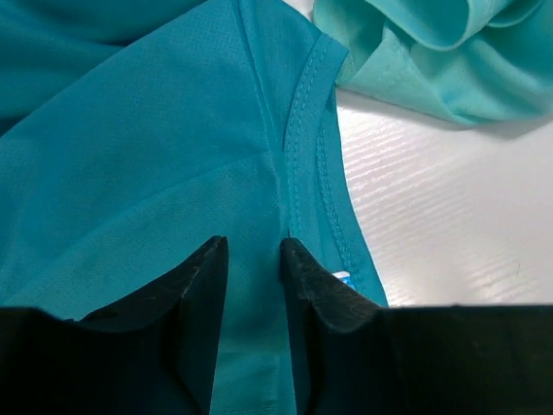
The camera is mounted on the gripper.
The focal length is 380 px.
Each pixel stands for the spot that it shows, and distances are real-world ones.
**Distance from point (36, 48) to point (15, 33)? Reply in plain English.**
Taking depth into account, point (15, 33) and point (36, 48) are 0.3 in apart.

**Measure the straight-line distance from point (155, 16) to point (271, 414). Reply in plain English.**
distance from point (155, 16) to point (271, 414) is roughly 6.7 in

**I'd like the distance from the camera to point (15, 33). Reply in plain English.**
The distance from the camera to point (15, 33) comes out to 5.0 in.

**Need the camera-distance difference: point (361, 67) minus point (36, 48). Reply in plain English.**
Measured from the camera, point (361, 67) sits behind point (36, 48) by 1.2 in.

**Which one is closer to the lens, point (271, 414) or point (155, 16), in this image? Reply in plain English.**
Between point (271, 414) and point (155, 16), the one that comes first in depth is point (155, 16).

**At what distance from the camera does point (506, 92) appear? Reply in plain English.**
Point (506, 92) is at a depth of 6.3 in.

